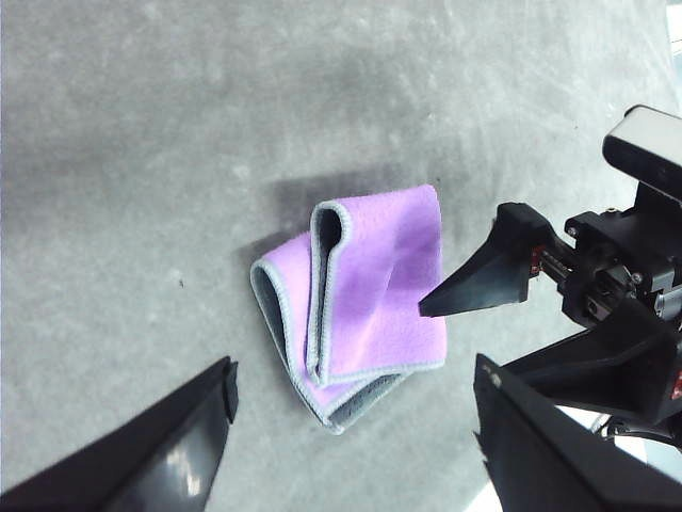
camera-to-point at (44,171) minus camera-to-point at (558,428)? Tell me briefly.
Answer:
0.121 metres more distance.
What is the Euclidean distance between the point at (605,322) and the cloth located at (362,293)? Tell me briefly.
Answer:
Estimated: 0.136 metres.
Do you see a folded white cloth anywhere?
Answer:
No
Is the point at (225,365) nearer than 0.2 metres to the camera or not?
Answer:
Yes
